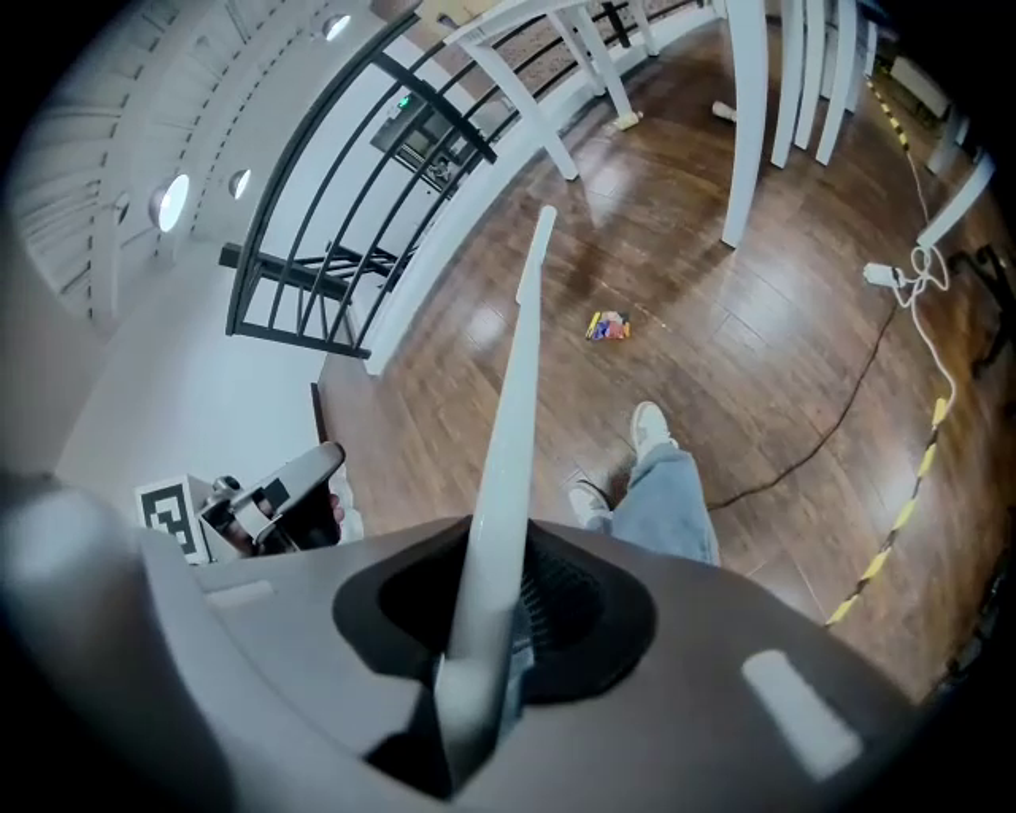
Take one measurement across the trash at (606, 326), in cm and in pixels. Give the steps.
Real size ≈ 13.0 cm
Endpoints: (589, 326), (629, 326)
Apparent size = 629 - 589 = 40 px
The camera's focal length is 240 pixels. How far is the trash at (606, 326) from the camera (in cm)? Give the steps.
Distance = focal length · real size / apparent size = 240 · 13.0 / 40 = 78.0 cm
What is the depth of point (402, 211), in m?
4.154
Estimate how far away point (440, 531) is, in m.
0.090
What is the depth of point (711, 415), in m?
0.543
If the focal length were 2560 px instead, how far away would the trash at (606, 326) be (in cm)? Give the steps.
Distance = focal length · real size / apparent size = 2560 · 13.0 / 40 = 832.0 cm
